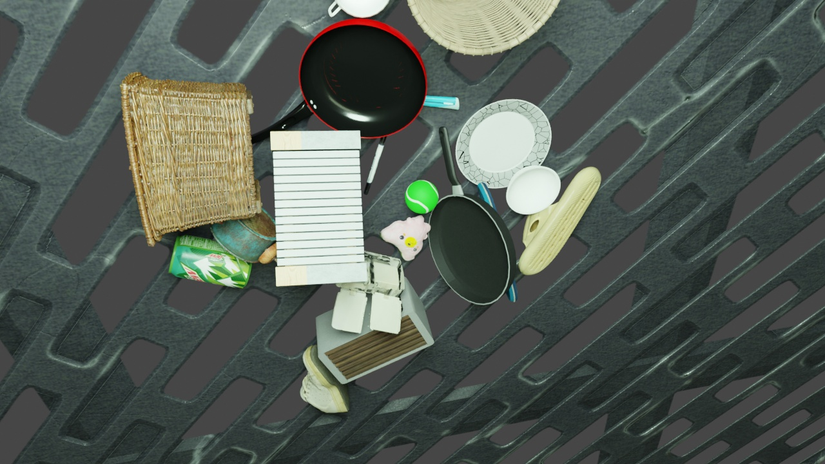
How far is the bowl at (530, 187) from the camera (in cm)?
117.3
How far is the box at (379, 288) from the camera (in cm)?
120.0
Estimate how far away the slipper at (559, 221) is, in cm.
123.6
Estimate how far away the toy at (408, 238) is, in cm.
121.2
